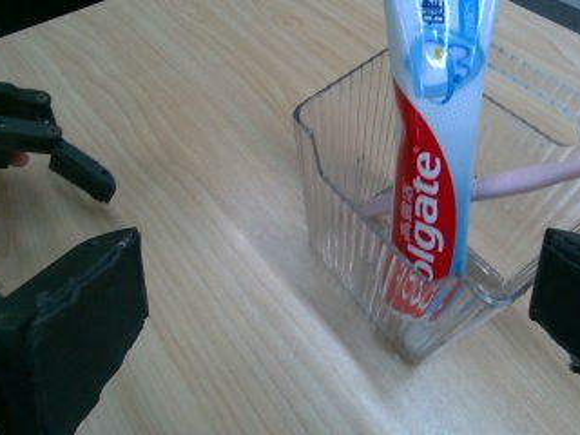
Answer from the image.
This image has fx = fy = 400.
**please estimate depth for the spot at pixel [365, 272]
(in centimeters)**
The camera is 19.2 centimeters from the spot at pixel [365, 272].

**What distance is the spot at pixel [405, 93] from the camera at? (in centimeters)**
About 16.2 centimeters.

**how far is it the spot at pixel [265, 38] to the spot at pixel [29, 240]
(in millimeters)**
It's about 263 millimeters.

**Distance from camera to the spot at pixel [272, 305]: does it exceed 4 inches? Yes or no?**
yes

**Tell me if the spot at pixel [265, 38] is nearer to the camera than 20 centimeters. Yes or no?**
no

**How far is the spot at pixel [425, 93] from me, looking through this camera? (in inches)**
6.1 inches from the camera.

